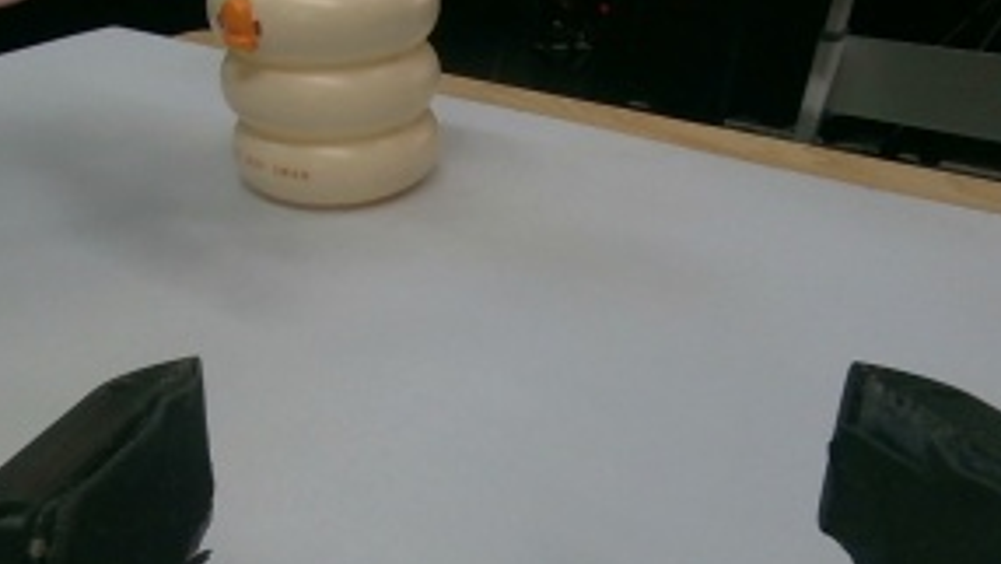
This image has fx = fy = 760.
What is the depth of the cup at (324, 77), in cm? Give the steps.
Physical size ≈ 9.7 cm
Endpoints: (222, 77), (439, 77)
Size in pixels = 439 - 222 = 217 px
Distance from the camera = focal length · physical size / size in pixels = 760 · 9.7 / 217 = 34.0 cm
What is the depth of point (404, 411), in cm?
24.4
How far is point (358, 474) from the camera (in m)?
0.222
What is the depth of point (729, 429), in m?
0.235
